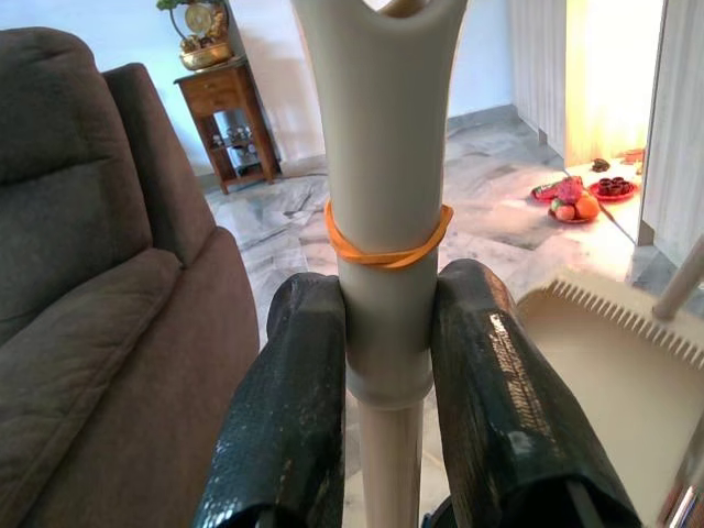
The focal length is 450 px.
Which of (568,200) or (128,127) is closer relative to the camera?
(128,127)

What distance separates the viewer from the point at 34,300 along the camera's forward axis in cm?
81.0

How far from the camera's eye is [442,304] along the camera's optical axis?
90mm

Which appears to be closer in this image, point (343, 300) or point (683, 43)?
point (343, 300)

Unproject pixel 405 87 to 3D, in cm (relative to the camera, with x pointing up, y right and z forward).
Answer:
(2.5, 0.7, 6.4)

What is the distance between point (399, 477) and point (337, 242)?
0.259ft

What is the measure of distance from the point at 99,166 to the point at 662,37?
129.4cm

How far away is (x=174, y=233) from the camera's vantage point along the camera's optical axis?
0.890 metres

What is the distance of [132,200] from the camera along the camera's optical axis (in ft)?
2.716

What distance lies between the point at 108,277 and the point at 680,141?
4.253 feet

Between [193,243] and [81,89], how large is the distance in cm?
33.3

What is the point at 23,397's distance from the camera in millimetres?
533

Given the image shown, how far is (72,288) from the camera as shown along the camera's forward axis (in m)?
0.806

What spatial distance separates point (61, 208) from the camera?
0.793 meters

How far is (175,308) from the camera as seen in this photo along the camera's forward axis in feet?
2.673

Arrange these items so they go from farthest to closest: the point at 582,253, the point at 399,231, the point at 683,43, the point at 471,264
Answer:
the point at 582,253 > the point at 683,43 > the point at 471,264 > the point at 399,231

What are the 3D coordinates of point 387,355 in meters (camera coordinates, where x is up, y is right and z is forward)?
(-0.020, 0.007, 0.095)

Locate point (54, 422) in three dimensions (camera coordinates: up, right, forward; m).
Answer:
(-0.190, -0.350, 0.523)

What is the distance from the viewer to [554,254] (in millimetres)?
1431

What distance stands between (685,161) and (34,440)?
1.360 m

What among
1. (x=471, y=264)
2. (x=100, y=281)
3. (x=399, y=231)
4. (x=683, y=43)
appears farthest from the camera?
(x=683, y=43)

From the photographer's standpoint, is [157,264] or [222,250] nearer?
[157,264]
